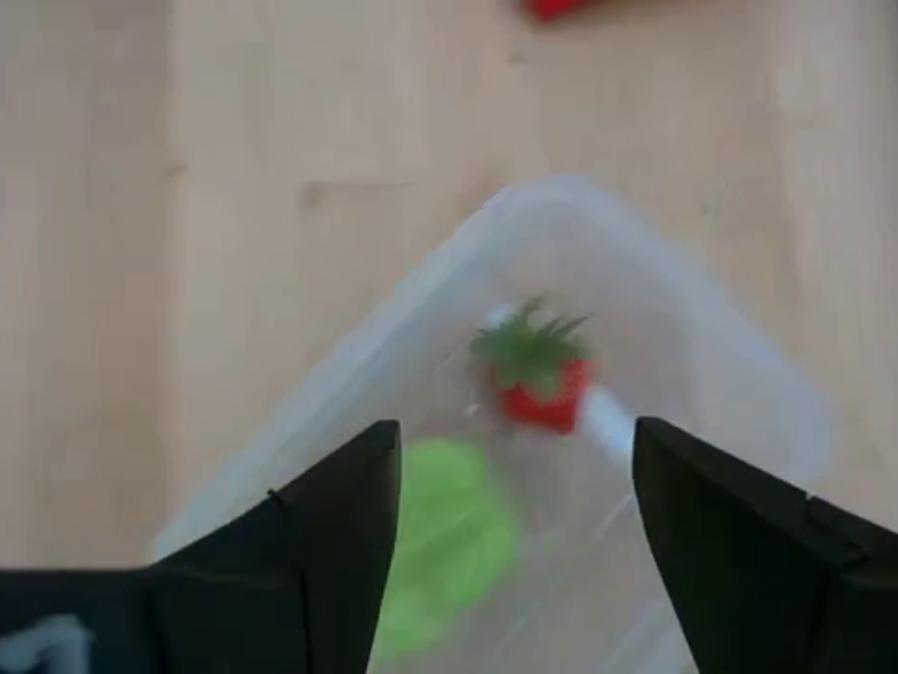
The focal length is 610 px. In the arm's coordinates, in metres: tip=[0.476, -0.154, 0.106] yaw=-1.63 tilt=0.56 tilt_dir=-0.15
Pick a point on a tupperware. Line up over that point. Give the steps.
Tupperware: at (607, 321)
Where the gripper would land: (479, 450)
Gap right in the image: about 0.051 m
Gap up in the image: about 0.048 m
Image right, in the arm's axes = (cos(yaw), sin(yaw)) = (cos(-1.63), sin(-1.63)) = (-0.059, -0.998)
Image up, in the arm's axes = (-sin(yaw), cos(yaw)) = (0.998, -0.059)
Move = gap right * image right + gap up * image up = 0.051 * (-0.059, -0.998) + 0.048 * (0.998, -0.059) = (0.045, -0.054) m
New position = tip + move = (0.476, -0.154) + (0.045, -0.054) = (0.521, -0.208) m
Distance to move = sqrt(0.045^2 + (-0.054)^2) = 0.070 m
Lined up before the move (within 0.02 m)? 0.070 >= 0.02, so no
